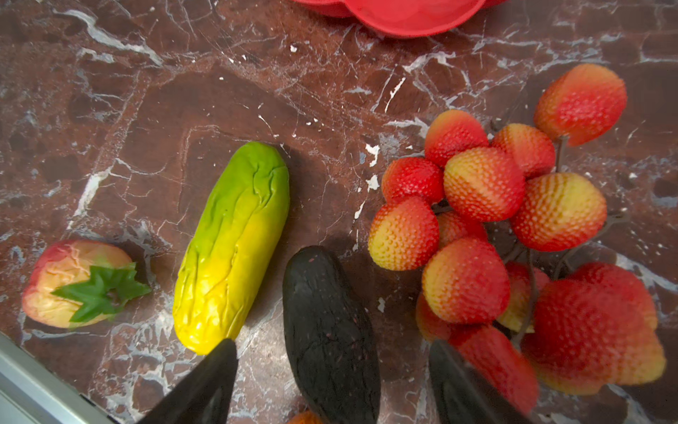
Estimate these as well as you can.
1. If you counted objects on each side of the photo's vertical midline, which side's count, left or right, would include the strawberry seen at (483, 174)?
Right.
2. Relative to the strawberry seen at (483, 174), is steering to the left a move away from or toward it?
Away from.
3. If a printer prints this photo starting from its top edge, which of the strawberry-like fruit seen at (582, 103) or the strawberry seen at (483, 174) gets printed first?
The strawberry-like fruit.
